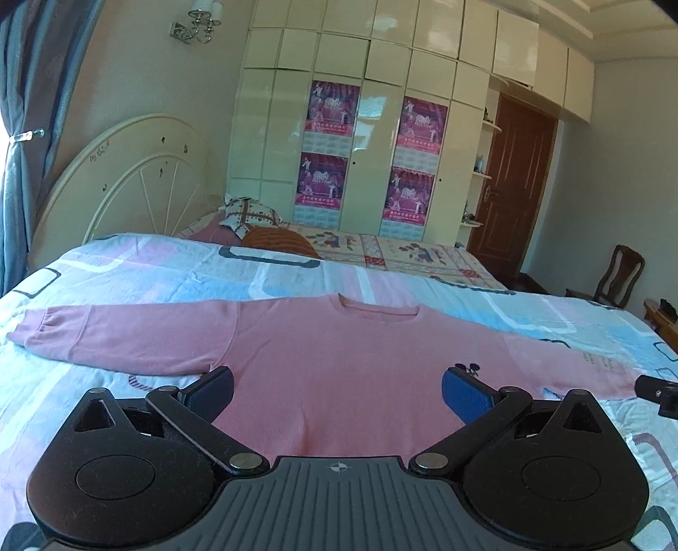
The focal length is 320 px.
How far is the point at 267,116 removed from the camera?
7.153 ft

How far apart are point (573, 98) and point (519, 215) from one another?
152.6 centimetres

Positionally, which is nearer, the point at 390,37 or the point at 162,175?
the point at 162,175

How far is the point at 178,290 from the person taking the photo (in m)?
0.53

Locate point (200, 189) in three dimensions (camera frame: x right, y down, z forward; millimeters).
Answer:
(-864, -657, 1755)

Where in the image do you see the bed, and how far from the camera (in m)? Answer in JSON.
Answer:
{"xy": [127, 270], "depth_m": 0.548}

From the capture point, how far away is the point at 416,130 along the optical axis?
230.3 cm

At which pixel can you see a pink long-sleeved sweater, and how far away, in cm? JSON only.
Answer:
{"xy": [323, 359], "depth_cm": 43.7}

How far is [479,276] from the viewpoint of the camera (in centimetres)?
176.1

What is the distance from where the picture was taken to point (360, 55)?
1.99m

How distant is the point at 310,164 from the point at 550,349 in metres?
2.27

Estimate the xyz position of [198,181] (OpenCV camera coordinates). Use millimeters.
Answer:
(-853, -689, 1696)

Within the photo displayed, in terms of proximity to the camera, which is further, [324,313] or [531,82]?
[531,82]

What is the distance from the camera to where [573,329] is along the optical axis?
2.114 ft

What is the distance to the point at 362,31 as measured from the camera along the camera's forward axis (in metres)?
1.88

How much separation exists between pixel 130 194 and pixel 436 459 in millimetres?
1378

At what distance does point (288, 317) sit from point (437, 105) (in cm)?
248.5

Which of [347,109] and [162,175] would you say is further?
[347,109]

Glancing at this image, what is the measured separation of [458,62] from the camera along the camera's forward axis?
200.7 cm
